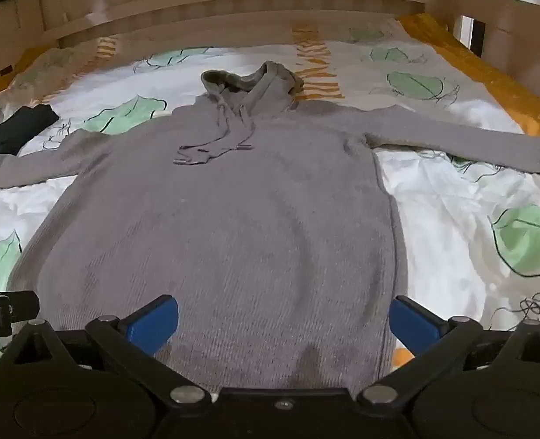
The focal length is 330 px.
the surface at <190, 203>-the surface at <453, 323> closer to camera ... The surface at <453, 323>.
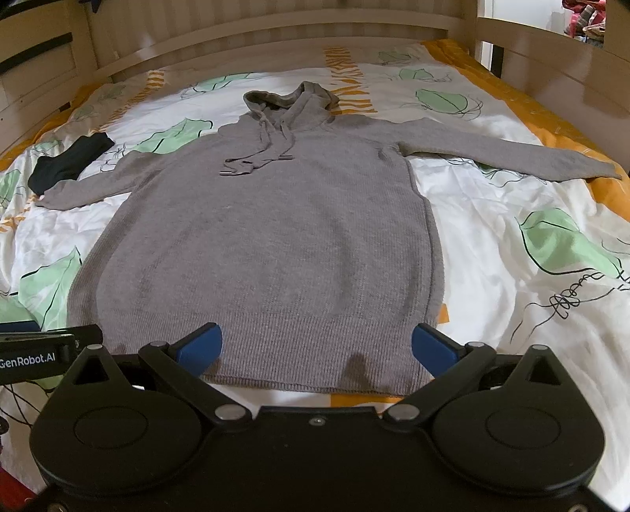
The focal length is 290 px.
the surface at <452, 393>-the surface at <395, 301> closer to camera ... The surface at <452, 393>.
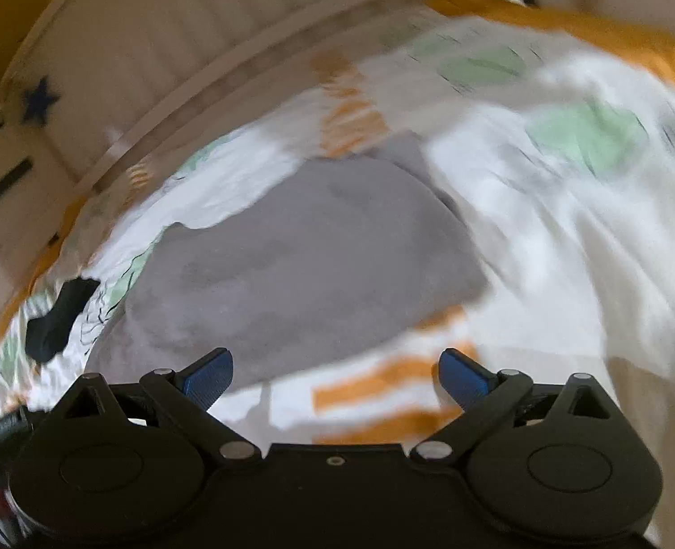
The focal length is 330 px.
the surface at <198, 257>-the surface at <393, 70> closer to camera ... The surface at <198, 257>.
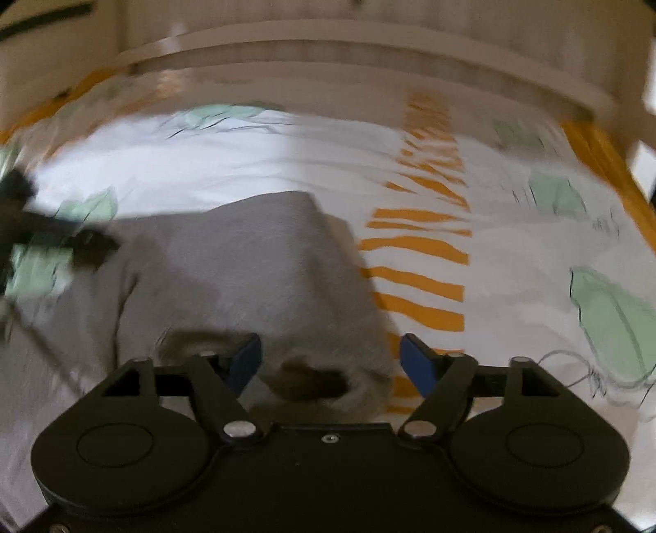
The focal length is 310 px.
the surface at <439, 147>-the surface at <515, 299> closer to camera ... The surface at <515, 299>.
